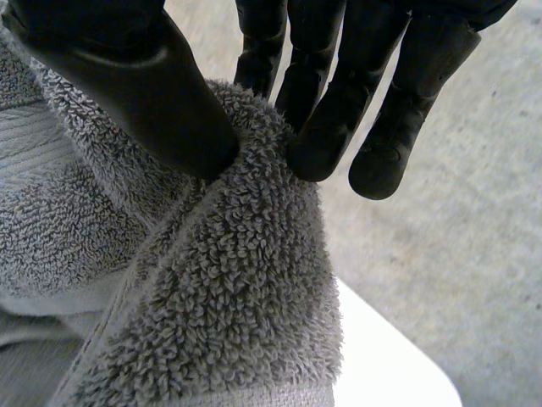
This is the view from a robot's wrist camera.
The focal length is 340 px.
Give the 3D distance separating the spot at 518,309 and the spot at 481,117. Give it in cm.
35.2 centimeters
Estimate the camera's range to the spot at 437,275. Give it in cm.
63.8 centimeters
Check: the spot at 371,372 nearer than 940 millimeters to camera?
yes
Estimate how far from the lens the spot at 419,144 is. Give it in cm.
62.1 centimeters
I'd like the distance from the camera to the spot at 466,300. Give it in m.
0.625 meters
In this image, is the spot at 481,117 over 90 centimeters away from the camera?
no
